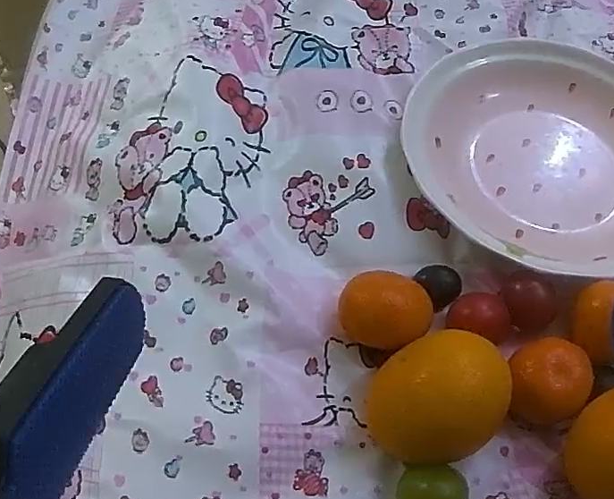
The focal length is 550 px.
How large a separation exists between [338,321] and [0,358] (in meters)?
0.201

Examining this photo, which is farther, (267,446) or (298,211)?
(298,211)

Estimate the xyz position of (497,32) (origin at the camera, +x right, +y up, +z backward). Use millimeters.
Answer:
(144, 162, -375)

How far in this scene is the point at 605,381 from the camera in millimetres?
239

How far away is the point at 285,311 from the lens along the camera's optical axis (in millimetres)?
270

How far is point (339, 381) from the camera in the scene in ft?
0.846

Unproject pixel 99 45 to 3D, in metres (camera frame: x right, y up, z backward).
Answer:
(-0.170, 0.153, -0.396)

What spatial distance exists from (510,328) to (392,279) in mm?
66

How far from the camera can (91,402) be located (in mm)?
93

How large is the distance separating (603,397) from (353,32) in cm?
30.4

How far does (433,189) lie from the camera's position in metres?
0.294

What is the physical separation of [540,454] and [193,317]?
178 millimetres

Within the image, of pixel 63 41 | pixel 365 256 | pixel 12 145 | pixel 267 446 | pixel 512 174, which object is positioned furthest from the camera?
pixel 63 41

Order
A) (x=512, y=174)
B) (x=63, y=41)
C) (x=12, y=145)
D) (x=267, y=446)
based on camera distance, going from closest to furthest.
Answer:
(x=267, y=446)
(x=512, y=174)
(x=12, y=145)
(x=63, y=41)

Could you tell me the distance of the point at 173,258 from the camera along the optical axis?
0.926 ft

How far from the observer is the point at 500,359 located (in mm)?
220

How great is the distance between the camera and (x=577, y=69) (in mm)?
349

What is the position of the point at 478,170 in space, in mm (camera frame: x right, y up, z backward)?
(107, 48, -330)

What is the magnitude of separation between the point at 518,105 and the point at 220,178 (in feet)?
0.697

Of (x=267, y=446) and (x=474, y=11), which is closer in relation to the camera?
(x=267, y=446)

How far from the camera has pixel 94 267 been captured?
0.928 ft

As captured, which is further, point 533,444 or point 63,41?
point 63,41

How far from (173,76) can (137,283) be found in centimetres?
14.7
